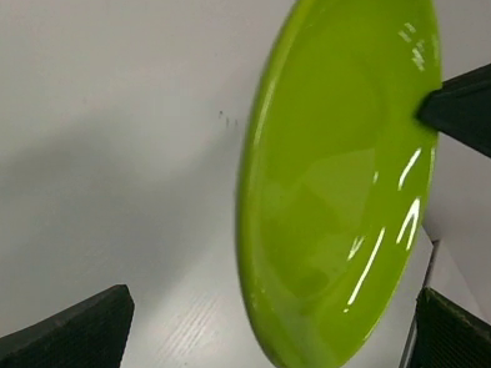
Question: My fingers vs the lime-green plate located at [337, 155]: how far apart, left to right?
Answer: right 0.025 m

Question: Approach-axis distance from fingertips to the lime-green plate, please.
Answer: 0.072 m

